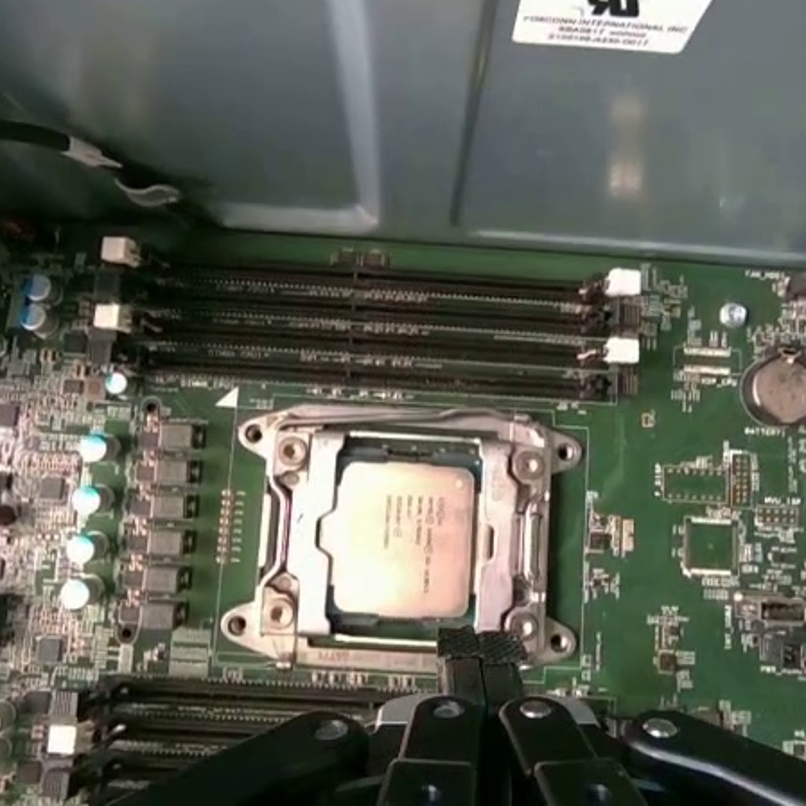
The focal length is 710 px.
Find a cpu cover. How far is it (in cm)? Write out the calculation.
Position in the image: (519, 535)
Endpoints: (262, 530), (547, 540)
Size in the image = √((547 - 262)² + (540 - 530)²) = 285 px
True size ≈ 8.3 cm
Distance from the camera = focal length × true size / size in the image = 710 × 8.3 / 285 = 20.7 cm
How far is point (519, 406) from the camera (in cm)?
21.8
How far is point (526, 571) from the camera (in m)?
0.204
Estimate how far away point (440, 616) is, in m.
0.201
